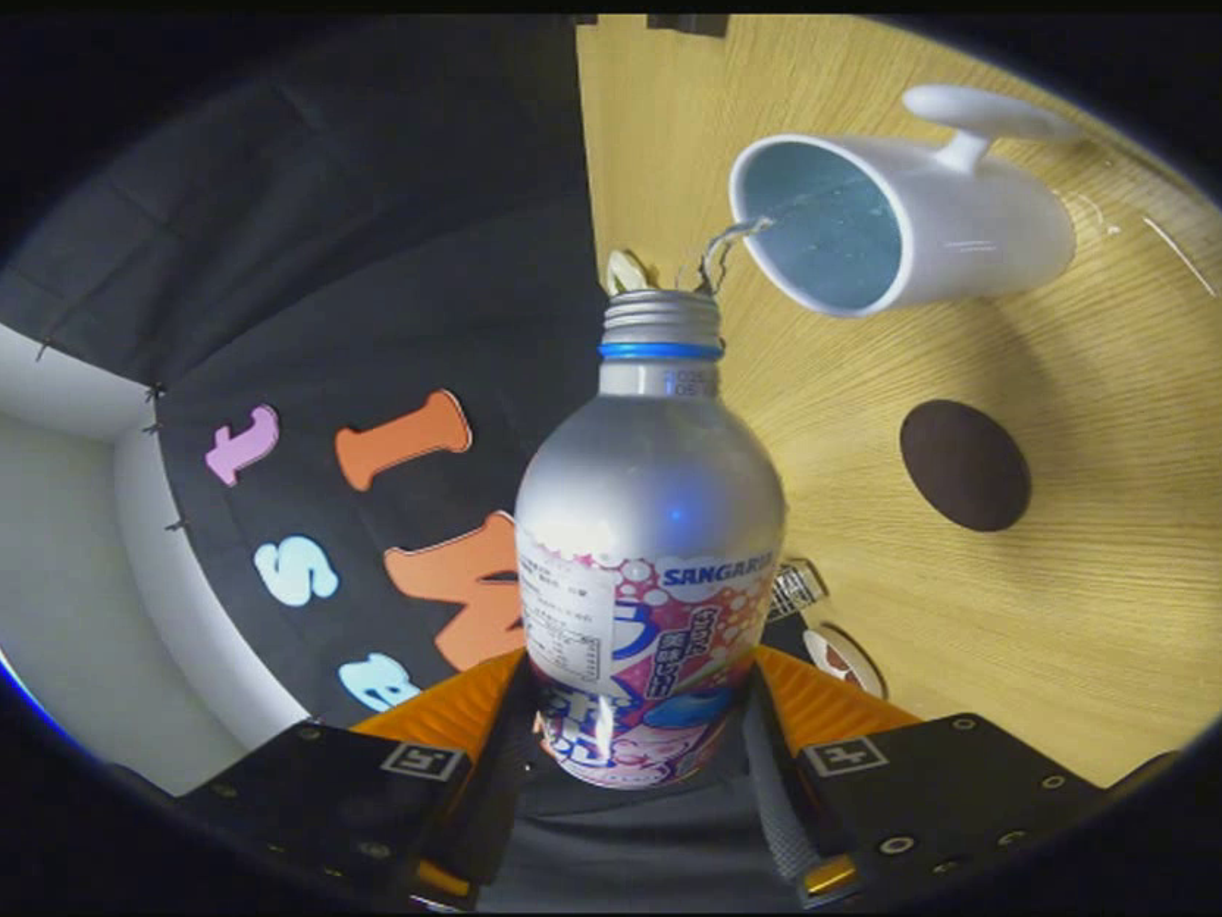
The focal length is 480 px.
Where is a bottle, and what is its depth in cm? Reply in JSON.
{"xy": [649, 498], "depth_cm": 9.1}
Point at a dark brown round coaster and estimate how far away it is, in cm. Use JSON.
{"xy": [964, 459], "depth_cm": 18.1}
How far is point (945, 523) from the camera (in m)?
0.216
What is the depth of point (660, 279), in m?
0.438
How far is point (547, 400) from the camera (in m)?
0.762
